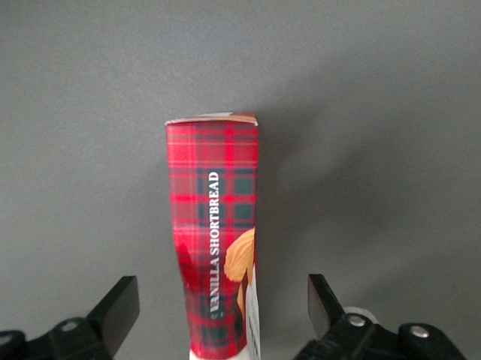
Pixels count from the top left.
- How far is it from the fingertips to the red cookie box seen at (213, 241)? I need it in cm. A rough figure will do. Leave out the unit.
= 4
